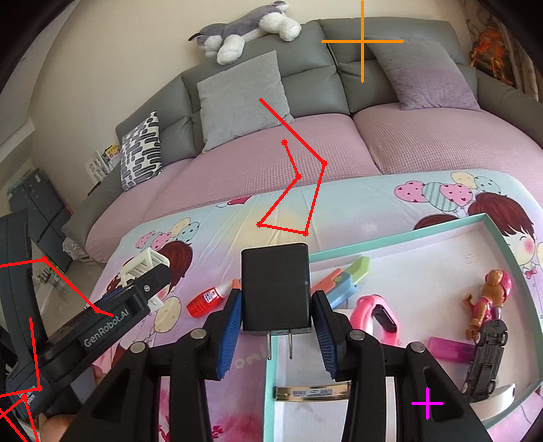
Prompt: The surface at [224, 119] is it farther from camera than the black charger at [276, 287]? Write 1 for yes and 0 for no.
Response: 1

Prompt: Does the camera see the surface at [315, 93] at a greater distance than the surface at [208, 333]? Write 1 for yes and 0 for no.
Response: 1

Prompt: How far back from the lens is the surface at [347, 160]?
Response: 41.9 centimetres

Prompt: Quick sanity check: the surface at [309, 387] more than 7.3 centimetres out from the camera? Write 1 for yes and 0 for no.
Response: 1

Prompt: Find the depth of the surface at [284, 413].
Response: 14.7 centimetres

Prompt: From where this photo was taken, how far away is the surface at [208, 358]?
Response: 6.8 centimetres

